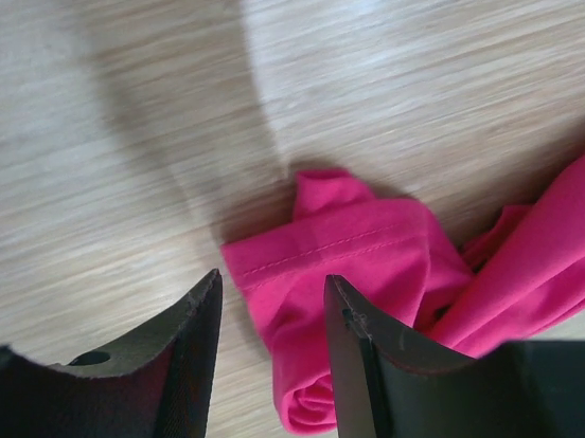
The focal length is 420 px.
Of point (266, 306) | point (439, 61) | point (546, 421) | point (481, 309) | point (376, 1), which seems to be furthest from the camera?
point (481, 309)

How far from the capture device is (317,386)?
0.21 metres

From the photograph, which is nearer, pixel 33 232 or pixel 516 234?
pixel 33 232

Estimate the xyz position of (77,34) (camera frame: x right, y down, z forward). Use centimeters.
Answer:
(-5.6, -4.9, 10.8)

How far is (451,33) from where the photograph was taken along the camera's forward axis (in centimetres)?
14.5

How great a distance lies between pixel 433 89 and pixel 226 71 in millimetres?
80

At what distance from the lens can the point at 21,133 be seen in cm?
12.0

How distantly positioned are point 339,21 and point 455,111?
0.07 m

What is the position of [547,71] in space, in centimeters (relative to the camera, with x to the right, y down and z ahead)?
(10.4, -6.0, 17.1)

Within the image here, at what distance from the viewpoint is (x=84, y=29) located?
0.11 m

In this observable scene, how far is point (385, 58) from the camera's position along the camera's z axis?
5.63 inches

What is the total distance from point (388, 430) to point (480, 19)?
0.456 feet

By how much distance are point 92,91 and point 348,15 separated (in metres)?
0.08

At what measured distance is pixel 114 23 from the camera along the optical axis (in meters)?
0.11

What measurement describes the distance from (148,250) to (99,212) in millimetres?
27

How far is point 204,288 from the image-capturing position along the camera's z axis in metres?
0.12

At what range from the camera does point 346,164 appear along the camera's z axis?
17.0cm

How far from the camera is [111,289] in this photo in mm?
175

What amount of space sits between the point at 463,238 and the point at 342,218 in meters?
0.10

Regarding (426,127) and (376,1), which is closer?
(376,1)

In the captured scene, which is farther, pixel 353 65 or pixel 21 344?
pixel 21 344

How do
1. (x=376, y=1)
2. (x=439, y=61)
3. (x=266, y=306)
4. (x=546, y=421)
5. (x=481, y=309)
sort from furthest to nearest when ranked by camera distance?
(x=481, y=309) → (x=266, y=306) → (x=439, y=61) → (x=376, y=1) → (x=546, y=421)

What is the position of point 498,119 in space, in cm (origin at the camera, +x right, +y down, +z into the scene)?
(8.9, -4.3, 18.1)
